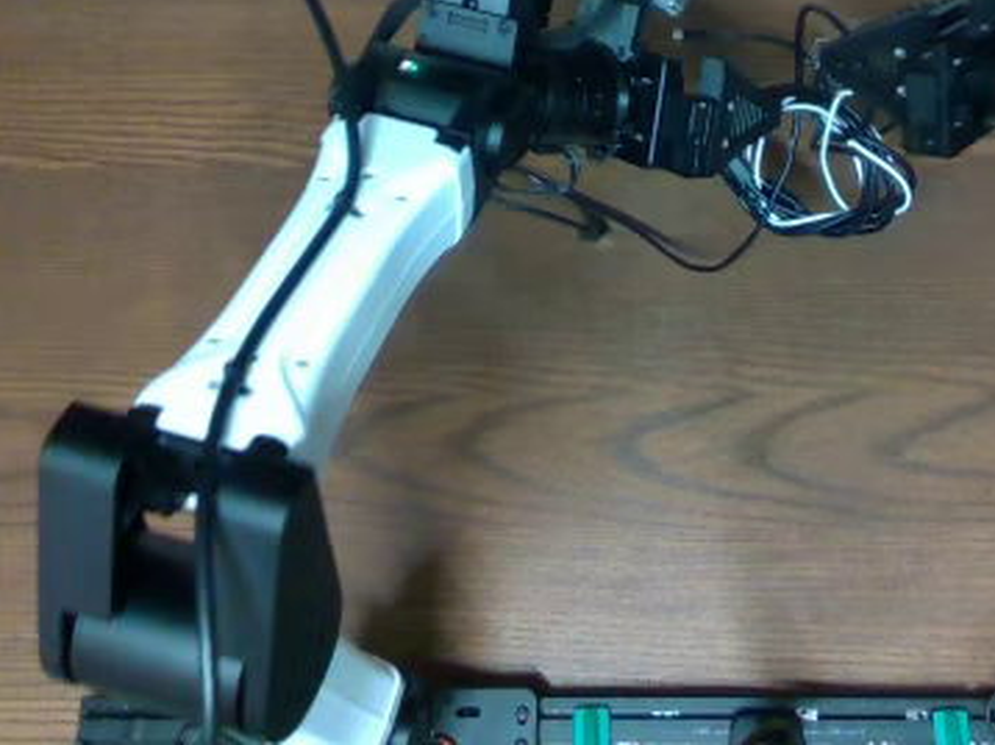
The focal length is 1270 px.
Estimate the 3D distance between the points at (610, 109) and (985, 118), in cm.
19.9
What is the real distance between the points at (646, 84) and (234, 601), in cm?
36.2
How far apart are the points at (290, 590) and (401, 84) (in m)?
0.233
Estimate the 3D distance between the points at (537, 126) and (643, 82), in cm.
6.7
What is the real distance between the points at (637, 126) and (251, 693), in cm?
36.4
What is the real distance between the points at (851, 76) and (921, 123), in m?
0.078
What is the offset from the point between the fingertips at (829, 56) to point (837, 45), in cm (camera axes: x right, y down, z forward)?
0.3, -0.4, -1.2
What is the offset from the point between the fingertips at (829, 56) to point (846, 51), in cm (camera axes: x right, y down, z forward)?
0.7, -0.1, -1.5
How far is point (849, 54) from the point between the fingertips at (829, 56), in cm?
1.8
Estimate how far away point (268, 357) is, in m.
0.467
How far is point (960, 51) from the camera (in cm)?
62.8
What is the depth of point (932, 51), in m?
0.619
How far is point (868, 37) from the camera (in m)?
0.688
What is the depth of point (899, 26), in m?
0.663
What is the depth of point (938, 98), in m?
0.627
